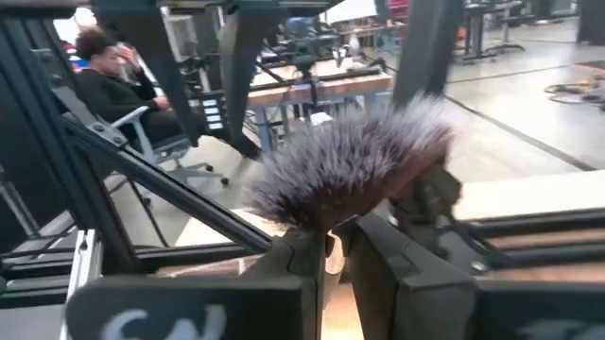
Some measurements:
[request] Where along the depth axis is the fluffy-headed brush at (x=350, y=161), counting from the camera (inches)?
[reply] I'd say 3.2 inches.
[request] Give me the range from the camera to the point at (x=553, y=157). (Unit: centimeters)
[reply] Close to 228.8 centimeters.
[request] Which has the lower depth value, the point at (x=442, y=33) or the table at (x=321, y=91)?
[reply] The point at (x=442, y=33) is closer.
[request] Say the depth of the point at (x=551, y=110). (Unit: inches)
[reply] It's roughly 122.9 inches from the lens.
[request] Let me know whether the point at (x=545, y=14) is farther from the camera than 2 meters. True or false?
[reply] true
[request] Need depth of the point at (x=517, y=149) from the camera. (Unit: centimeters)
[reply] I'd say 247.8 centimeters.
